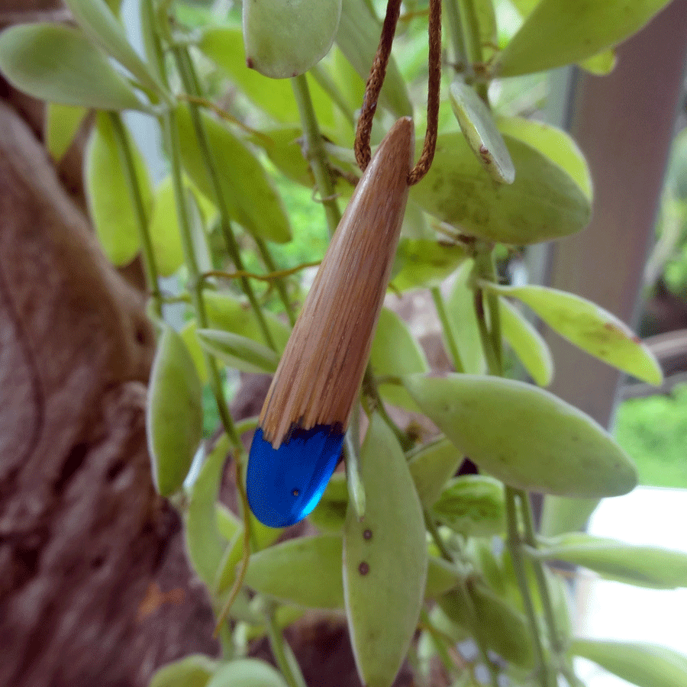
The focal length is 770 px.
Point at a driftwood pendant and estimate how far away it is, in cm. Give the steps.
Pixel: (329, 346)
Edges: (271, 526), (405, 120)
Span in the image = √((405 - 271)² + (526 - 120)²) = 428 px
True span ≈ 5.3 cm
Distance from the camera = focal length · true span / span in the image = 770 · 5.3 / 428 = 9.5 cm
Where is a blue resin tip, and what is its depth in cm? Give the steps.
Pixel: (291, 473)
Edges: (255, 516), (331, 427)
Span in the image = √((331 - 255)² + (516 - 427)²) = 117 px
True span ≈ 1.5 cm
Distance from the camera = focal length · true span / span in the image = 770 · 1.5 / 117 = 9.9 cm
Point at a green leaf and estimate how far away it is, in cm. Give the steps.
Pixel: (526, 436)
Edges: (404, 381), (633, 484)
Span in the image = √((633 - 404)² + (484 - 381)²) = 251 px
True span ≈ 3.8 cm
Distance from the camera = focal length · true span / span in the image = 770 · 3.8 / 251 = 11.7 cm
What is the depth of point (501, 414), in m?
0.117
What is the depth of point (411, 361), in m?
0.156
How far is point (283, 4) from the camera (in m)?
0.086
